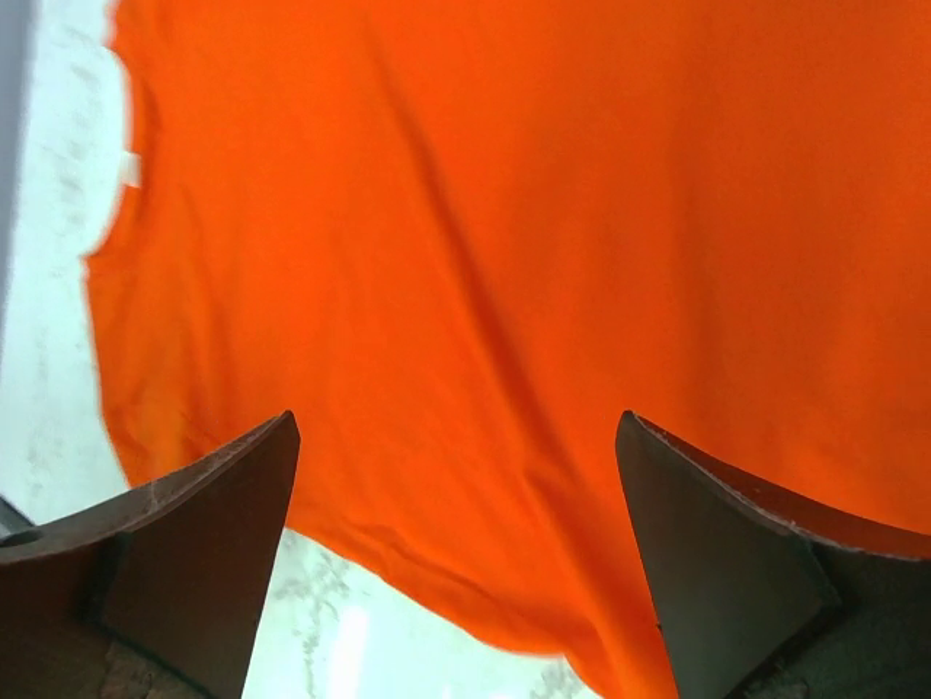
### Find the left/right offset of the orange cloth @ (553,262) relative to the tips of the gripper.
right 1.8 in

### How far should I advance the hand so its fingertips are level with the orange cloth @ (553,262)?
~5.2 in

